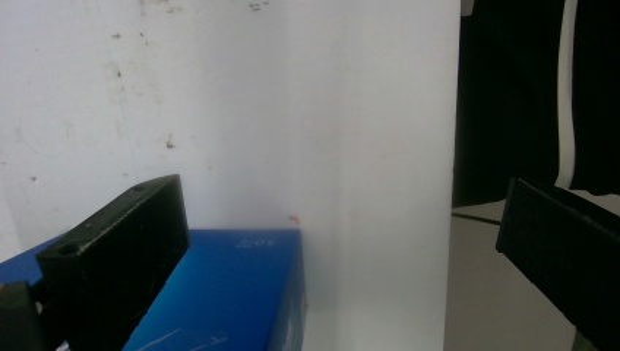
Depth reading at point (5, 227)? -> Approximately 340 millimeters
If I drew a straight line from point (5, 227) to point (269, 15), how long would it be? -> Approximately 360 millimeters
Give me the range from the camera to point (212, 319). -> Approximately 192 millimeters
Please report the distance between the lens and point (127, 24). -> Approximately 272 millimeters
dist point (152, 60) to point (315, 41)? -> Approximately 144 millimeters
Given 110 millimeters, is point (315, 41) nearer the camera than that? -> Nope
